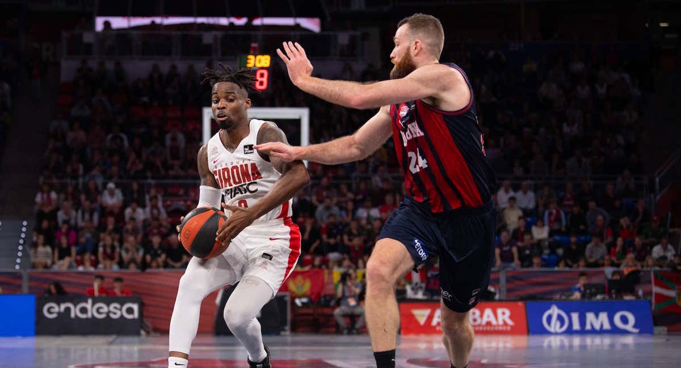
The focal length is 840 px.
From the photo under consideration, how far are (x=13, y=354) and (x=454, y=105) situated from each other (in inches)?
312

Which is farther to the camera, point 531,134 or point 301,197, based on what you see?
point 531,134

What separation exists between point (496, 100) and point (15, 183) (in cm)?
1348

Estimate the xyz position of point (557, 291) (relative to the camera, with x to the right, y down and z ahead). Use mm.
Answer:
(4108, 2030, 15961)

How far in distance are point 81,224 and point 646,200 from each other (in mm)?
13189

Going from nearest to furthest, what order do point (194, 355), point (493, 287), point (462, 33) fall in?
point (194, 355) < point (493, 287) < point (462, 33)

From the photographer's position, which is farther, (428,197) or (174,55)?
(174,55)

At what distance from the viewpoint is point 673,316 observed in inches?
621

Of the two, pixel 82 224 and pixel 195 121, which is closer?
pixel 82 224

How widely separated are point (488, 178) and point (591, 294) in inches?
424

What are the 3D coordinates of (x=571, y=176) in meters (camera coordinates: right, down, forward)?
(5.62, -0.17, 20.50)

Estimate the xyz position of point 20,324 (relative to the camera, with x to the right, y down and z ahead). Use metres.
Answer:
(-5.84, 2.56, 15.34)

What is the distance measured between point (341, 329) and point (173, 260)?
12.1 feet

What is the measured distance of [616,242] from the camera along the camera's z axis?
18.2 meters

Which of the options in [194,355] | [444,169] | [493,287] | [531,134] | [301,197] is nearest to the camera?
[444,169]

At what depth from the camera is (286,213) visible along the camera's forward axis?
6.96 metres

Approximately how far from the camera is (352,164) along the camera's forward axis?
68.6ft

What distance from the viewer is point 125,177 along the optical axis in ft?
66.1

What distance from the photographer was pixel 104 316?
15.5 metres

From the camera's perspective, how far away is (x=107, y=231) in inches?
702

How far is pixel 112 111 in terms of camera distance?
74.7ft

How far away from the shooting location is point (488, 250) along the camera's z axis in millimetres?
5895

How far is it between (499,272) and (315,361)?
6.63 meters
